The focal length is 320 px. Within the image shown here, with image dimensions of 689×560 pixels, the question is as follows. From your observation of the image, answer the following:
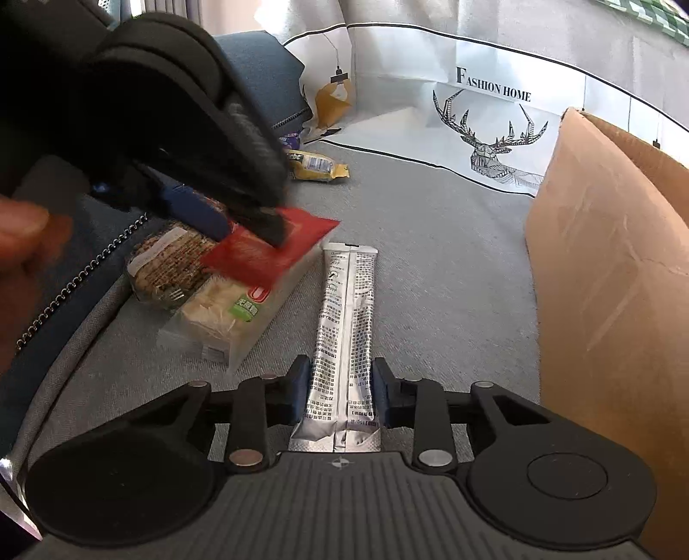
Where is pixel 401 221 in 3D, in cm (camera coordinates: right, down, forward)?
(5.2, -5.8, 27.0)

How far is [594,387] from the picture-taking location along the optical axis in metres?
0.105

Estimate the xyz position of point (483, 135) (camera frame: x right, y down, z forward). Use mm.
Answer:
(222, -240, 424)

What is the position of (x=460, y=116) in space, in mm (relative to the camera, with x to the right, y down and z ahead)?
(187, -271, 428)

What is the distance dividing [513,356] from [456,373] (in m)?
0.044

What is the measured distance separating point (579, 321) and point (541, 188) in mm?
158

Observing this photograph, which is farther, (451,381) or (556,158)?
(556,158)

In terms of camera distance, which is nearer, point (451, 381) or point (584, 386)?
point (584, 386)

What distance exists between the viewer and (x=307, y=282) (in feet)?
0.721

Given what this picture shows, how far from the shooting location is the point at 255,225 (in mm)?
146

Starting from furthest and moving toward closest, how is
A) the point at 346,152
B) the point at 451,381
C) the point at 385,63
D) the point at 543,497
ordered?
the point at 385,63
the point at 346,152
the point at 451,381
the point at 543,497

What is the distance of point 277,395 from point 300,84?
16.97 inches

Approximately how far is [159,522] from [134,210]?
9.37 inches

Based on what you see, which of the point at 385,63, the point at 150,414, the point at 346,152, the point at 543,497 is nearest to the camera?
the point at 543,497

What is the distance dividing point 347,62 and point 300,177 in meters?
0.244

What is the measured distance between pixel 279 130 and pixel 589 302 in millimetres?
394

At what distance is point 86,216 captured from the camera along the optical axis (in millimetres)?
164

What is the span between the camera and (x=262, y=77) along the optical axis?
30.9 cm

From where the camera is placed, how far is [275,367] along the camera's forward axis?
0.575ft

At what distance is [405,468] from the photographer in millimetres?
54

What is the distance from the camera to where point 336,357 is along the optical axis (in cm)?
14.6

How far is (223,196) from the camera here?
0.381 feet
